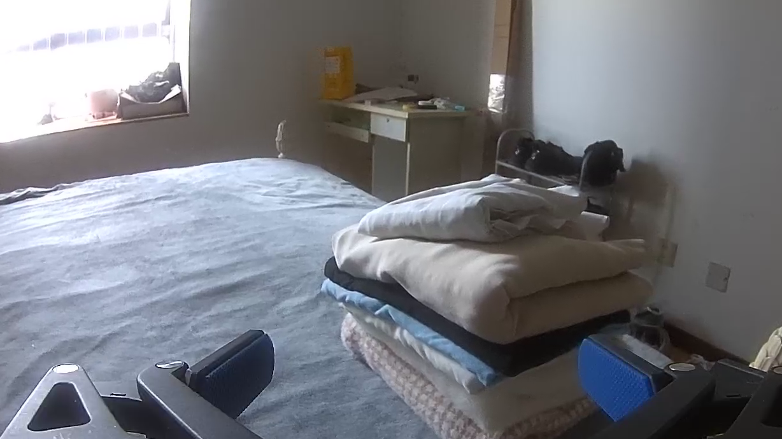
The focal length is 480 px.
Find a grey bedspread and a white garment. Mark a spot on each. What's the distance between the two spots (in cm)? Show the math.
Grey bedspread: pixel (114, 276), depth ≈ 74.3 cm
White garment: pixel (493, 210), depth ≈ 38.2 cm
Difference across the image ≈ 63.6 cm
Depth difference = 74.3 − 38.2 = 36.1 cm
Straight-line distance = √(difference across the image² + depth difference²) = √(63.6² + 36.1²) = 73.1 cm
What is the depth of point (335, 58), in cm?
220.9
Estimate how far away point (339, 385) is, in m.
0.538
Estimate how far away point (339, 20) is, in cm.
230.4
